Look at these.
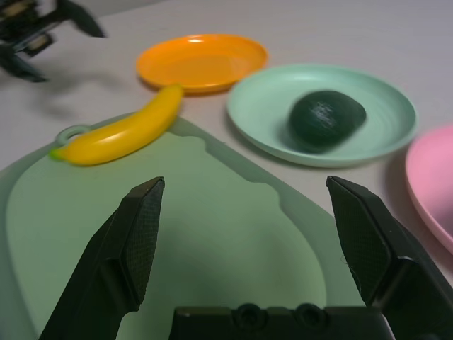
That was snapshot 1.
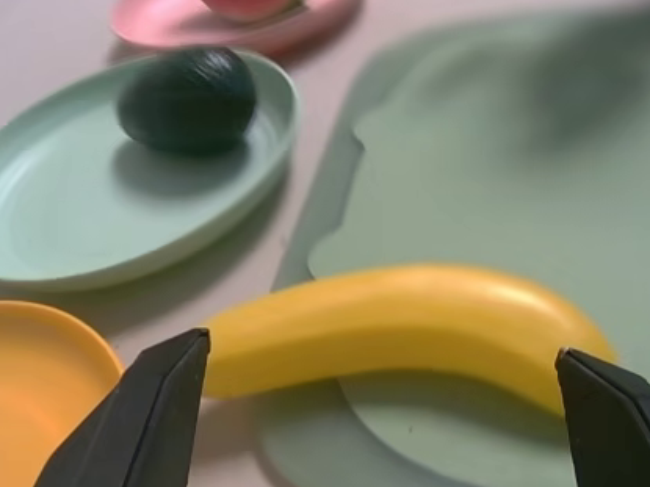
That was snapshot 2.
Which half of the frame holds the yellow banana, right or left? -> Right.
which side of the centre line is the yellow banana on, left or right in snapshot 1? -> Left.
